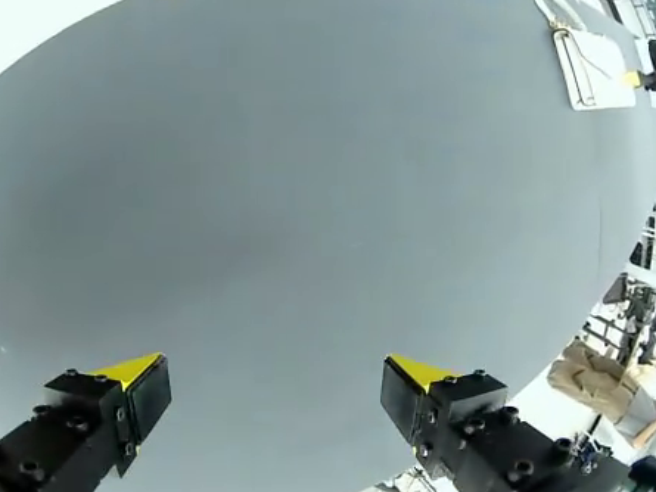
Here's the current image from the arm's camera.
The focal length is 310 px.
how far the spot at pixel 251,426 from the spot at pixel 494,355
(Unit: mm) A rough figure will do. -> Just about 348 millimeters.
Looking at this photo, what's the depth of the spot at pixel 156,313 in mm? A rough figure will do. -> Roughly 238 millimeters from the viewpoint.
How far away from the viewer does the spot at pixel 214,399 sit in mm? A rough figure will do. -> About 273 millimeters.
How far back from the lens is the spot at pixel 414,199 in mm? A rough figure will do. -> 294 millimeters or so.
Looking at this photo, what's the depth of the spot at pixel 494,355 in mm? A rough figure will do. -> I'd say 396 millimeters.
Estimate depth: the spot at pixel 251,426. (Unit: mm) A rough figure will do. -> I'd say 293 millimeters.
